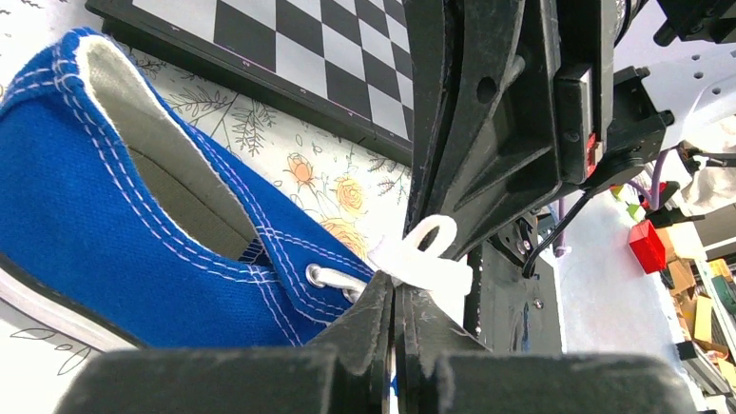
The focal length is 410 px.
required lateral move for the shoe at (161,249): left
